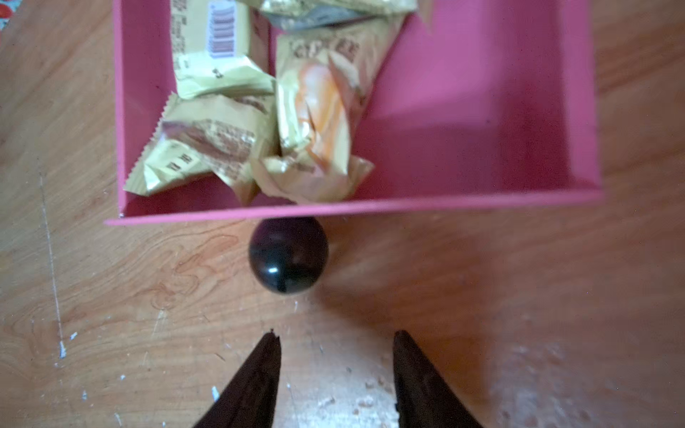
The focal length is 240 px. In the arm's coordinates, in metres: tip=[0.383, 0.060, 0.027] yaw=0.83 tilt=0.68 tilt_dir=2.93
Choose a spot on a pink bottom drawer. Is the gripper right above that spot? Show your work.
Pink bottom drawer: at (476, 132)
Going straight down, the gripper lands at: (347, 334)
Offset right in the image: about 0.054 m
Offset up in the image: about 0.076 m
Image right, in the arm's axes = (cos(yaw), sin(yaw)) = (cos(0.83), sin(0.83)) = (0.675, 0.738)
Image up, in the arm's axes = (-sin(yaw), cos(yaw)) = (-0.738, 0.675)
Move = offset right * image right + offset up * image up = 0.054 * (0.675, 0.738) + 0.076 * (-0.738, 0.675) = (-0.020, 0.091) m
New position = tip + move = (0.383, 0.060) + (-0.020, 0.091) = (0.363, 0.151) m
Length of the move = sqrt((-0.020)^2 + 0.091^2) = 0.093 m
Lined up (within 0.02 m)? 0.093 >= 0.02, so no
